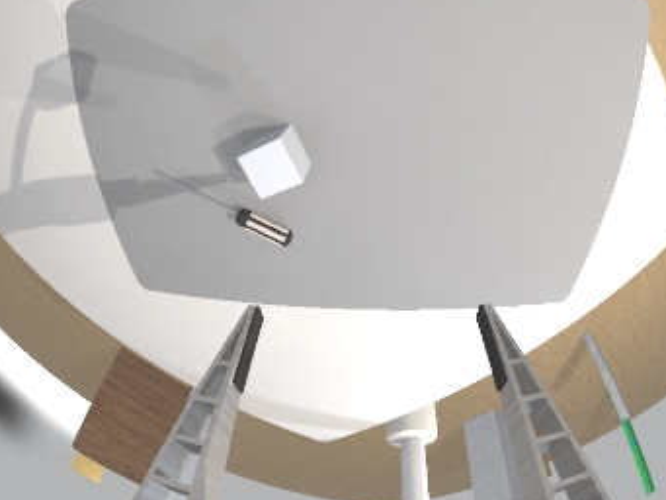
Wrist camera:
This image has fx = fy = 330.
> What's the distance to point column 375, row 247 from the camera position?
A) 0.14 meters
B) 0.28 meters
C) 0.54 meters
B) 0.28 meters
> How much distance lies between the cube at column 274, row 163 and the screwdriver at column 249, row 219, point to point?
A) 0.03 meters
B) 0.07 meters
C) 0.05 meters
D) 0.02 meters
B) 0.07 meters
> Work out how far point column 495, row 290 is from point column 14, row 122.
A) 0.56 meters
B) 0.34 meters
A) 0.56 meters
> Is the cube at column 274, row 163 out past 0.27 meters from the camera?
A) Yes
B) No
B) No
